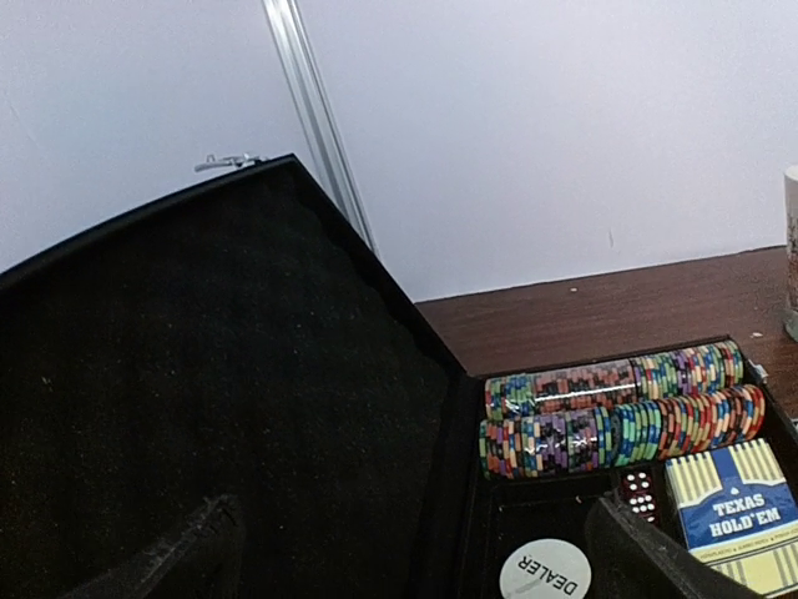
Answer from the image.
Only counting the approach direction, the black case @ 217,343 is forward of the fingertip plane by 6.6 cm.
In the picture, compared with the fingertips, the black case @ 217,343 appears higher.
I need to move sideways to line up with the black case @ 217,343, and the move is 7.6 cm to the left.
